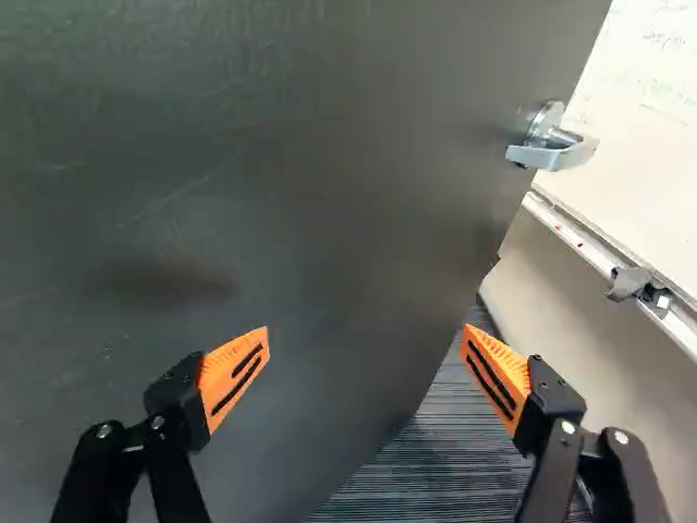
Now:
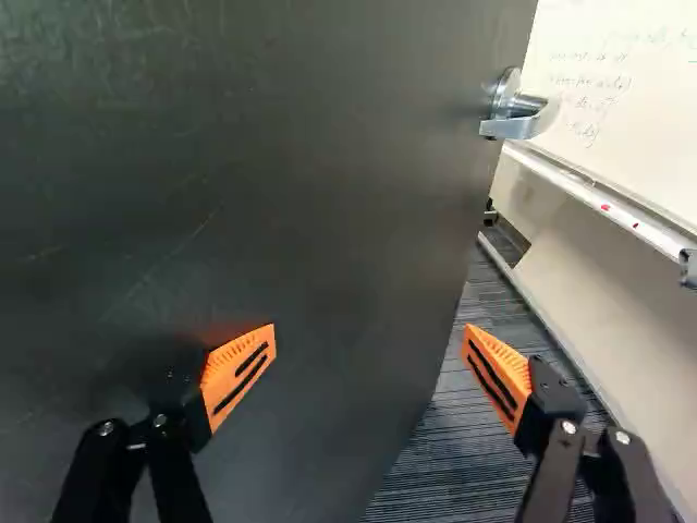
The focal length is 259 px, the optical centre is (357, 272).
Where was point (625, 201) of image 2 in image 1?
[575, 223]
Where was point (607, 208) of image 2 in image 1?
[559, 228]
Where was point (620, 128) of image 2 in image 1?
hidden
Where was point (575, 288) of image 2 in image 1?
[530, 300]
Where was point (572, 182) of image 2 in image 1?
[535, 203]
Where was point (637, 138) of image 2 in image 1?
[591, 169]
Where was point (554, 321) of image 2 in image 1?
[510, 330]
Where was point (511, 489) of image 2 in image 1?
[447, 473]
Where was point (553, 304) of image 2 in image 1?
[511, 314]
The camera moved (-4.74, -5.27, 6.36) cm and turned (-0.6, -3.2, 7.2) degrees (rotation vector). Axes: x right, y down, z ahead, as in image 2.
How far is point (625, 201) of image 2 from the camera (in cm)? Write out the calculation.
In image 1: (575, 223)
Lens distortion: too large to triangulate
Depth ≈ 75.9 cm
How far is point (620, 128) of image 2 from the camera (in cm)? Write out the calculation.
In image 1: hidden, so can't triangulate
Depth ≈ 74.8 cm
